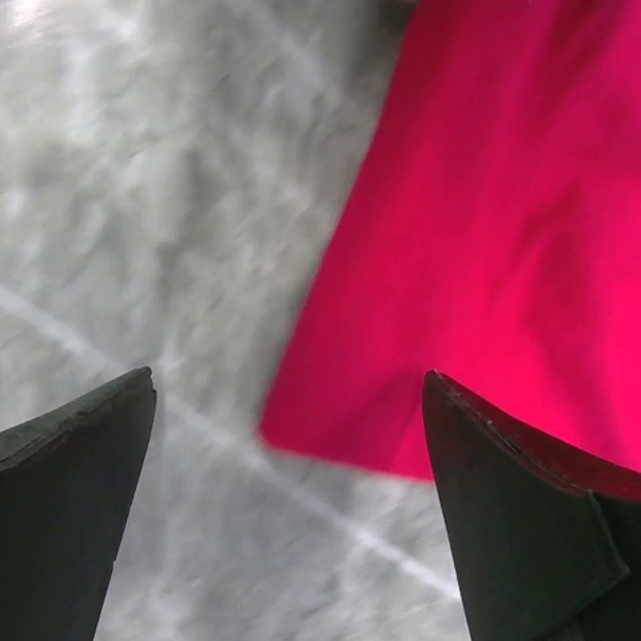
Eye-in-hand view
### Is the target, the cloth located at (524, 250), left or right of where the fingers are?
right

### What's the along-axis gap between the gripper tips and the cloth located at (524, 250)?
approximately 4.1cm

